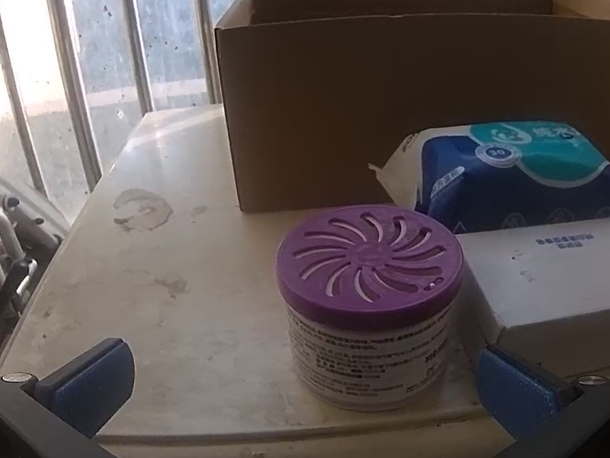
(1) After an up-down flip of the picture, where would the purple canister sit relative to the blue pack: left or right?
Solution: Left.
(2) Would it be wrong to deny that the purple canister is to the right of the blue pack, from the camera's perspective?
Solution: No.
